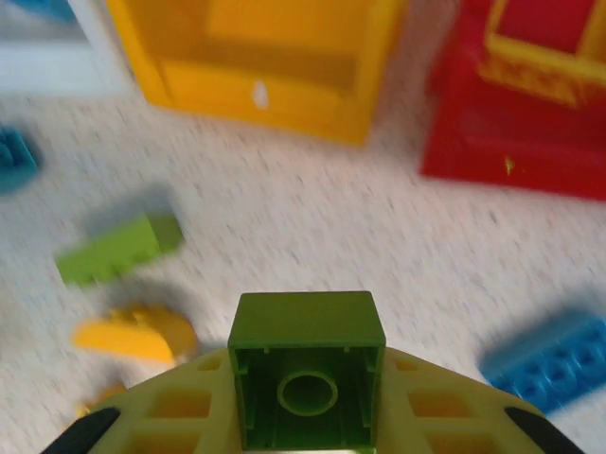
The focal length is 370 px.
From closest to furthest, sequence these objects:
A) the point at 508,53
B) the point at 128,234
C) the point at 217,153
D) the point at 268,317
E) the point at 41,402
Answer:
the point at 268,317 < the point at 508,53 < the point at 128,234 < the point at 217,153 < the point at 41,402

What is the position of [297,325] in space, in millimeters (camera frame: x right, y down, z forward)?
(-1, 21, 82)

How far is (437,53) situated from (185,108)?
14.2 cm

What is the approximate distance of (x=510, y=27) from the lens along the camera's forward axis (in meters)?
0.195

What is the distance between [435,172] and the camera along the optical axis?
0.580 ft

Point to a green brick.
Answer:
[306, 350]

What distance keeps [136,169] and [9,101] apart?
101 mm

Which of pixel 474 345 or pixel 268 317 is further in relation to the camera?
pixel 474 345

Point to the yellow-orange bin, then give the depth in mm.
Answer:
(275, 57), 214 mm

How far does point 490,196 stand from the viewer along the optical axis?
8.05 inches

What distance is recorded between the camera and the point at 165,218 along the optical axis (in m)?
0.219

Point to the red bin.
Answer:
(530, 132)

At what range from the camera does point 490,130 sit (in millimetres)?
200

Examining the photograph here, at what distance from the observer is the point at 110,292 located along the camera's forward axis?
0.239 meters

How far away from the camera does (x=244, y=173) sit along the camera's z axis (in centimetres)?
22.3

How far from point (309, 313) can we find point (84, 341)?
0.595 ft

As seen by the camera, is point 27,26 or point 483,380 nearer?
point 483,380

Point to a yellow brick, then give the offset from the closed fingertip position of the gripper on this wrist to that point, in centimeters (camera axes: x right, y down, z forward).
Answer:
(544, 57), offset (10.7, -11.3, 7.2)

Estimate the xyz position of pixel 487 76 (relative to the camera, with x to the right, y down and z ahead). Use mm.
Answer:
(94, -80, 189)

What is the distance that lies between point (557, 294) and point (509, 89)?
0.378 ft

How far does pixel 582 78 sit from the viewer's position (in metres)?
0.170
